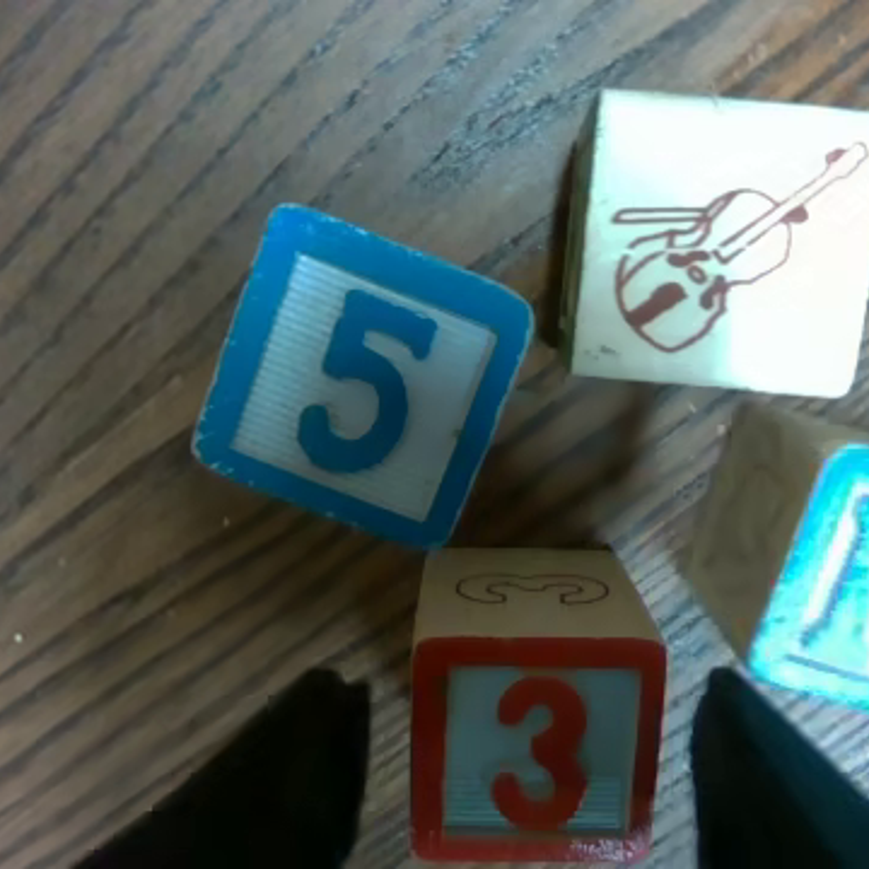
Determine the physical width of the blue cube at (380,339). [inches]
1.2 inches
